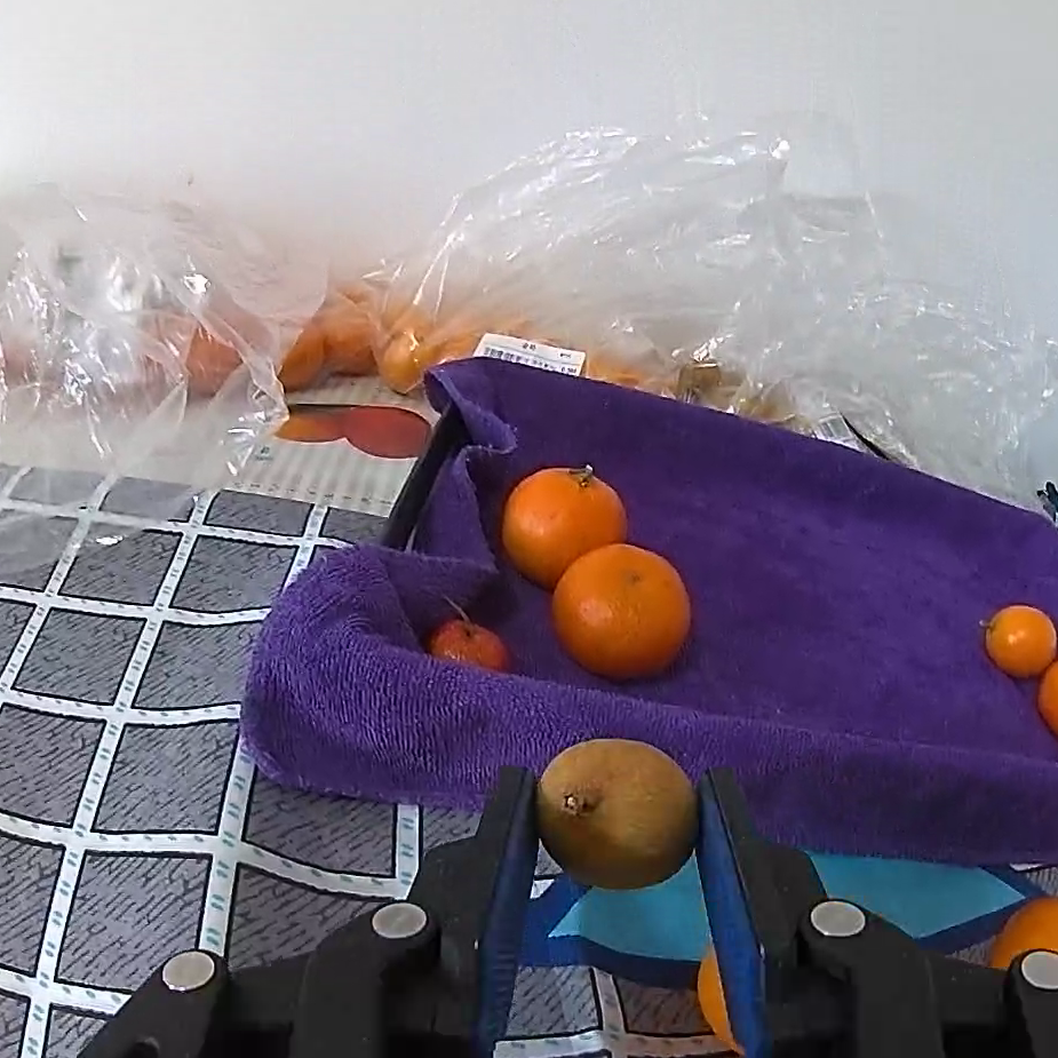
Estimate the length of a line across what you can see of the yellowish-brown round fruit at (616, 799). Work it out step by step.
Actual span ≈ 2.5 cm
Endpoints: (616, 739), (616, 889)
Apparent span = 889 - 739 = 150 px
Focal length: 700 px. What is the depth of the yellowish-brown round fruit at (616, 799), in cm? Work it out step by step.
Distance from the camera = focal length · actual span / apparent span = 700 · 2.5 / 150 = 11.7 cm
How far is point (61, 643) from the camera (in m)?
0.159
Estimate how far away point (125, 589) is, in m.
0.181
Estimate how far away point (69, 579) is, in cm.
17.5
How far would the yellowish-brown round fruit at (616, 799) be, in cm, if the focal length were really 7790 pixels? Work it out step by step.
Distance from the camera = focal length · actual span / apparent span = 7790 · 2.5 / 150 = 129.8 cm
